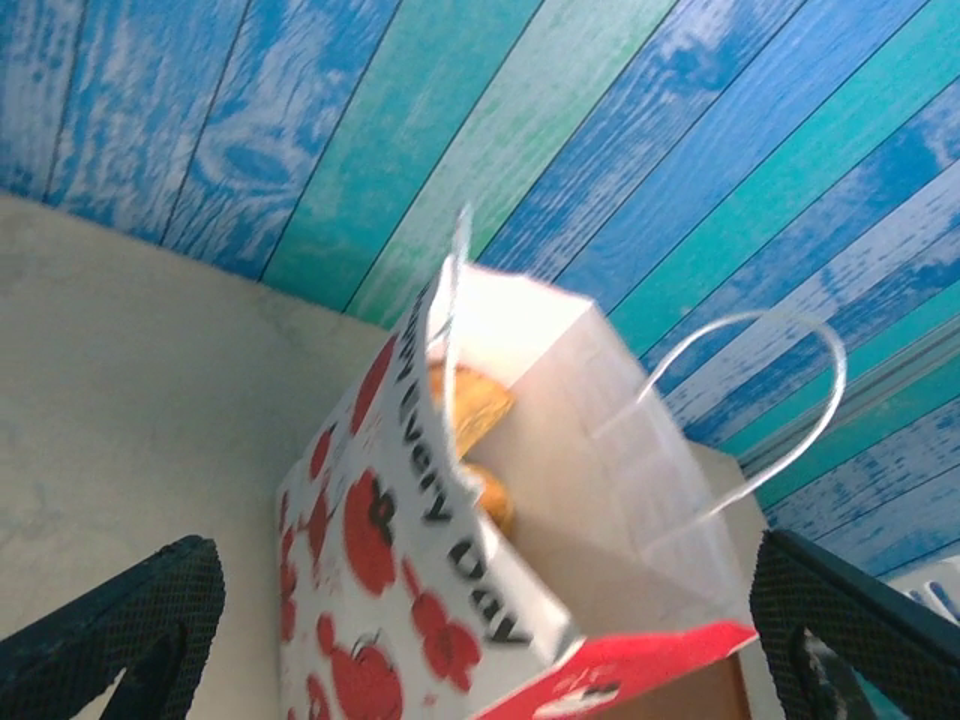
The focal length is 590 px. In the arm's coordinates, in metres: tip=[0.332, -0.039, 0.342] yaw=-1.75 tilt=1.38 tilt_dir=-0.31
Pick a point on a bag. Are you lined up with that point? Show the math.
Bag: pixel (450, 570)
Going straight down, the gripper lands: below the picture
Offset right in the picture: about 0.053 m
Offset up in the picture: about 0.066 m
Picture right, in the arm's axes = (cos(yaw), sin(yaw)) = (cos(-1.75), sin(-1.75)) = (-0.178, -0.984)
Picture up, in the arm's axes = (-sin(yaw), cos(yaw)) = (0.984, -0.178)
Move = offset right * picture right + offset up * picture up = 0.053 * (-0.178, -0.984) + 0.066 * (0.984, -0.178) = (0.056, -0.064) m
Target = tip + move = (0.332, -0.039) + (0.056, -0.064) = (0.388, -0.103) m
Distance to move = sqrt(0.056^2 + (-0.064)^2) = 0.085 m
Lined up (within 0.02 m)? 0.085 >= 0.02, so no
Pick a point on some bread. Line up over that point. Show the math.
Bread: pixel (473, 413)
Going straight down, the gripper lands: below the picture
Offset right in the picture: about 0.091 m
Offset up in the picture: about 0.209 m
Picture right, in the arm's axes = (cos(yaw), sin(yaw)) = (cos(-1.75), sin(-1.75)) = (-0.178, -0.984)
Picture up, in the arm's axes = (-sin(yaw), cos(yaw)) = (0.984, -0.178)
Move = offset right * picture right + offset up * picture up = 0.091 * (-0.178, -0.984) + 0.209 * (0.984, -0.178) = (0.189, -0.127) m
Target = tip + move = (0.332, -0.039) + (0.189, -0.127) = (0.521, -0.166) m
Distance to move = sqrt(0.189^2 + (-0.127)^2) = 0.228 m
Already lined up (within 0.02 m)? 0.228 >= 0.02, so no
